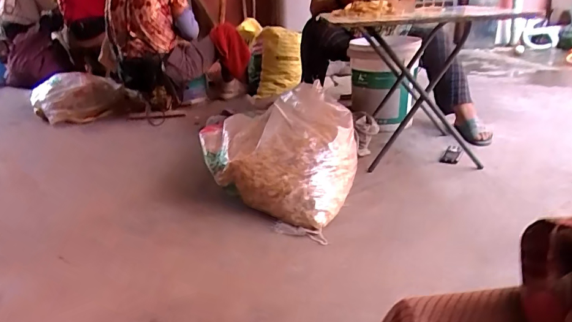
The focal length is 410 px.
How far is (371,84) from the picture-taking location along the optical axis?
1.734m

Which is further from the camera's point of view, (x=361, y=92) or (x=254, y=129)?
(x=361, y=92)

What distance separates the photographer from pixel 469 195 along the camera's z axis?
3.982ft

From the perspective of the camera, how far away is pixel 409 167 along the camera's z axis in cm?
140.8

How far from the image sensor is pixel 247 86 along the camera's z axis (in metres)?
2.686

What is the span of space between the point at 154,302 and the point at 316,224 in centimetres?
43.4

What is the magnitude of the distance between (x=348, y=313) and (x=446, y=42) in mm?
1233

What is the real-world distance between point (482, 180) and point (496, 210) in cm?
20.6

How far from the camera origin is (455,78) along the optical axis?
165.4cm

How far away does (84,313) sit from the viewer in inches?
33.46

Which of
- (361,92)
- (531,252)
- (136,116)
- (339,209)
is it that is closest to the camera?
(531,252)

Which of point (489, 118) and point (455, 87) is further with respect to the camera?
point (489, 118)

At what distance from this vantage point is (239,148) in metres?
1.262

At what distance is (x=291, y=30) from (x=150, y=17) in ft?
2.789

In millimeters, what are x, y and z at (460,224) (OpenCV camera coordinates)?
(452, 166, 1072)

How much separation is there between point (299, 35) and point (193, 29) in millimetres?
579

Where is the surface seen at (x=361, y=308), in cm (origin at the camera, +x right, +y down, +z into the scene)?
(15.0, 29.7, 82.8)

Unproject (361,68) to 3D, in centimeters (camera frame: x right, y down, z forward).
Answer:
(31.1, -38.2, 170.9)

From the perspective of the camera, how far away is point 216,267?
1.026 meters

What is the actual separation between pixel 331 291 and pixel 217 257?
31.8 centimetres

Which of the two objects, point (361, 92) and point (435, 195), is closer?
point (435, 195)

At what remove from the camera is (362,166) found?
58.71 inches

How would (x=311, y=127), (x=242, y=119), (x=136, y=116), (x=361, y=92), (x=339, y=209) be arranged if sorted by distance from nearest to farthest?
(x=339, y=209) < (x=311, y=127) < (x=242, y=119) < (x=361, y=92) < (x=136, y=116)
